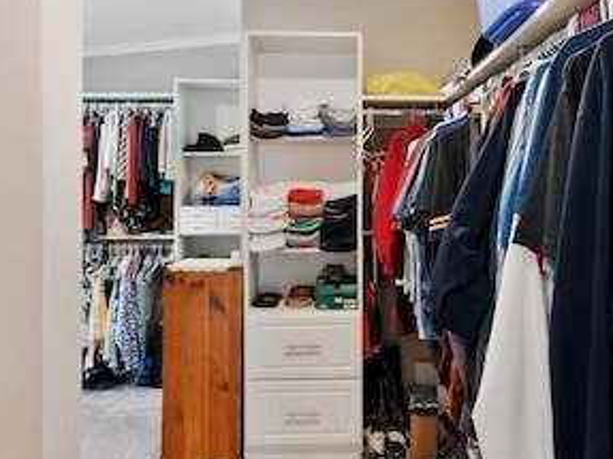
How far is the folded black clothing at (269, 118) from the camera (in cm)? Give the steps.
Edge pixels: (249, 117), (288, 120)
Actual span ≈ 20.3 cm
Span in pixels = √((288 - 249)² + (120 - 117)²) = 39 px
Focal length ≈ 590 px
Depth = focal length × actual span / span in pixels = 590 × 20.3 / 39 = 307.1 cm
